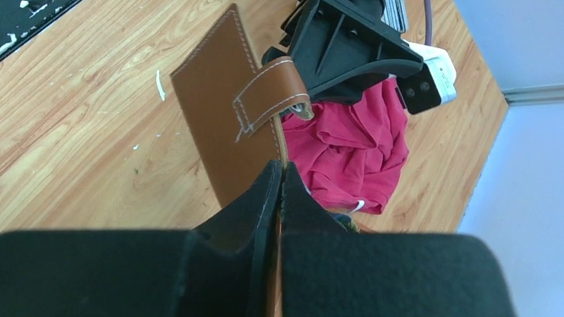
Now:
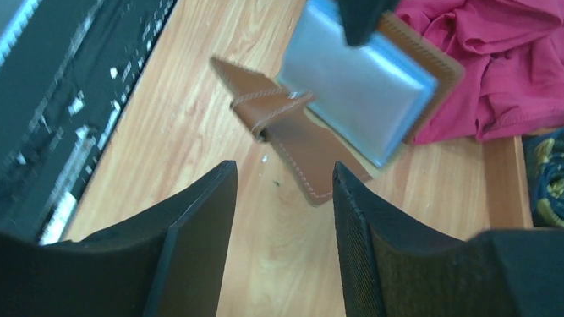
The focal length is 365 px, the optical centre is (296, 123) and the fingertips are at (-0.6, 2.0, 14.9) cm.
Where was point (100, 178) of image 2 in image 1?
out of view
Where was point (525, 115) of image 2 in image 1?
[327, 197]
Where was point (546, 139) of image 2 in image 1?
[330, 217]
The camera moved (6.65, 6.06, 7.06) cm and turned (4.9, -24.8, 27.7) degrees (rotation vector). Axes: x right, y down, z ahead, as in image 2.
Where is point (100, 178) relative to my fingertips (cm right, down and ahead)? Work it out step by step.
Match in image 1: out of view, so can't triangulate
Depth by eye ≈ 31.6 cm
Right of the camera = (x - centre x) * depth / focal length = (100 - 296) * 31.6 / 365 = -17.0 cm
Down from the camera = (y - centre y) * depth / focal length = (178 - 123) * 31.6 / 365 = 4.8 cm
From the fingertips = (right, down, depth) - fingertips = (-17.0, 4.8, 31.6) - (-0.6, 2.0, 14.9) = (-16.4, 2.8, 16.7) cm
Between the fingers? no
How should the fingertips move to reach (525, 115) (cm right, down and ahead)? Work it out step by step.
Match in image 1: (327, 197)
Lens distortion: small
Corrected for the turn = (327, 197) rotated by (-4.9, 24.8, -27.7) degrees = (548, 174)
Parallax in y = 174 - 115 = 59 px
Pixels from centre = 174 - 123 = 51 px
Depth = (focal length * move down - pixels from centre * move ahead) / parallax = (365 * 6.06 - 51 * 7.06) / 59 = (2211.9 - 360.06) / 59 = 1851.84 / 59 = 31.4 cm
Right of the camera ≈ 20.0 cm
Down from the camera ≈ -0.7 cm
From the fingertips = (right, down, depth) - fingertips = (20.0, -0.7, 31.4) - (-0.6, 2.0, 14.9) = (20.6, -2.7, 16.5) cm
Between the fingers? no
